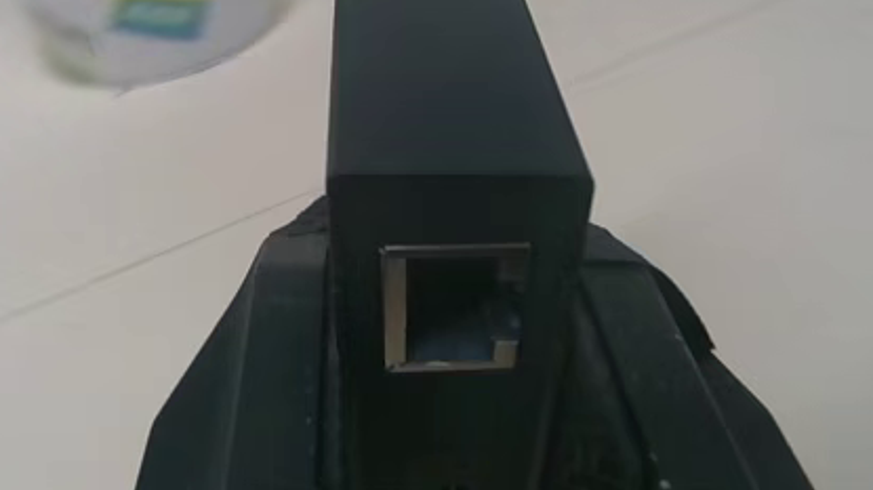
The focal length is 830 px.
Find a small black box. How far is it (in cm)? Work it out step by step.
Location: (461, 188)
Opposite edges: (333, 261), (577, 261)
Size in the image = 577 - 333 = 244 px
Physical size ≈ 1.9 cm
Depth = focal length · physical size / size in the image = 830 · 1.9 / 244 = 6.5 cm
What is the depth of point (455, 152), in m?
0.063
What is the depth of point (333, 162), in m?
0.063
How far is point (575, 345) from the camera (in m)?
0.070
